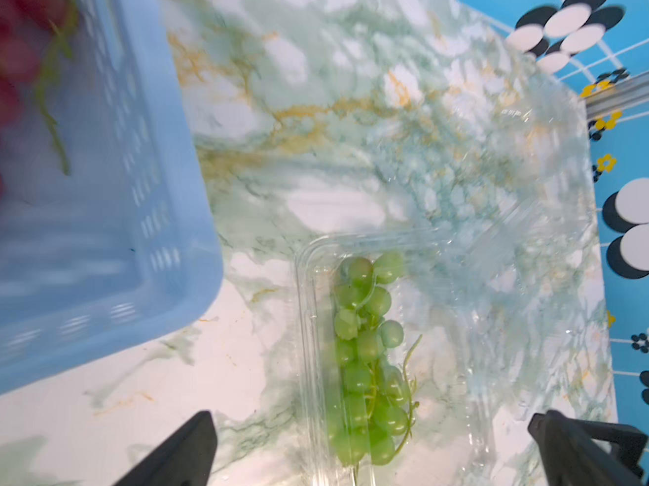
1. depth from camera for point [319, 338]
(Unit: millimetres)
236 millimetres.
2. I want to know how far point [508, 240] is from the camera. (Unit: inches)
Approximately 14.8 inches.
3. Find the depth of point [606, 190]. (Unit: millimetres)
About 591 millimetres.
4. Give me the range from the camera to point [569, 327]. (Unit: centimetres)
44.3 centimetres, roughly.
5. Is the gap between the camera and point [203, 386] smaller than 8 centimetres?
No
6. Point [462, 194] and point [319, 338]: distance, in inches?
I get 8.4 inches.
